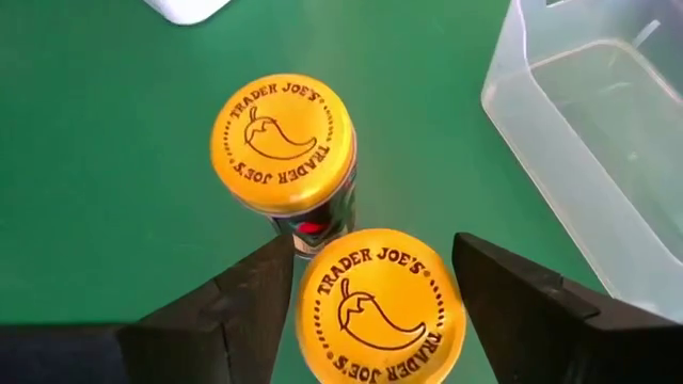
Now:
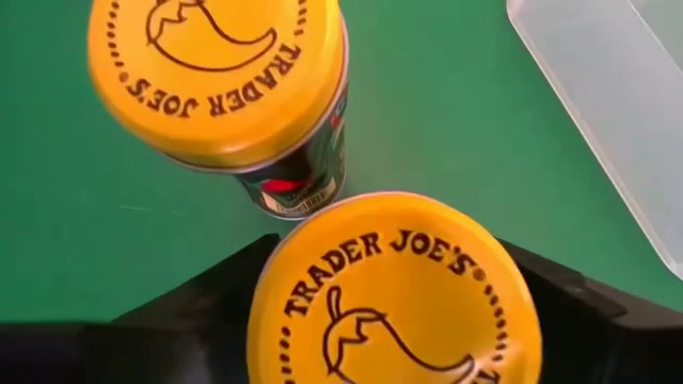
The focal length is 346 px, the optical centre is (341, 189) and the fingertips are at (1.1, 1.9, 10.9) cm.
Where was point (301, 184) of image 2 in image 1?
[324, 227]
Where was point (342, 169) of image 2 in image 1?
[353, 219]
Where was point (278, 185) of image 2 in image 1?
[309, 226]
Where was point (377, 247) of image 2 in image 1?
[369, 256]
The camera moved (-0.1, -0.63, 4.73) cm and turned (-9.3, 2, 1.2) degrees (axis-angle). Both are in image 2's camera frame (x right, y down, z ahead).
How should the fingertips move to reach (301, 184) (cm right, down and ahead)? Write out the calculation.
Match in image 1: (324, 227)
Lens distortion: small, but there's too little parallax to triangulate reliably
Estimated depth ≈ 10.0 cm
Right of the camera = (x - centre x) * depth / focal length = (301 - 341) * 10.0 / 346 = -1.2 cm
Down from the camera = (y - centre y) * depth / focal length = (184 - 189) * 10.0 / 346 = -0.1 cm
Offset = (right, down, depth) - fingertips = (-1.2, -0.1, 10.0) - (1.1, 1.9, 10.9) = (-2.3, -2.0, -0.9) cm
Between the fingers? no
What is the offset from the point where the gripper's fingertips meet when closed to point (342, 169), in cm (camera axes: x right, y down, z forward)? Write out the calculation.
Match in image 1: (353, 219)
Lens distortion: small
Corrected for the turn = (353, 219) rotated by (9.3, -2, -1.2) degrees = (341, 163)
Disparity in y = 163 - 169 = -6 px, too small to triangulate
Estimated depth ≈ 14.9 cm
Right of the camera = (x - centre x) * depth / focal length = (342 - 341) * 14.9 / 346 = 0.0 cm
Down from the camera = (y - centre y) * depth / focal length = (169 - 189) * 14.9 / 346 = -0.9 cm
Offset = (right, down, depth) - fingertips = (0.0, -0.9, 14.9) - (1.1, 1.9, 10.9) = (-1.1, -2.8, 4.0) cm
Between the fingers? no
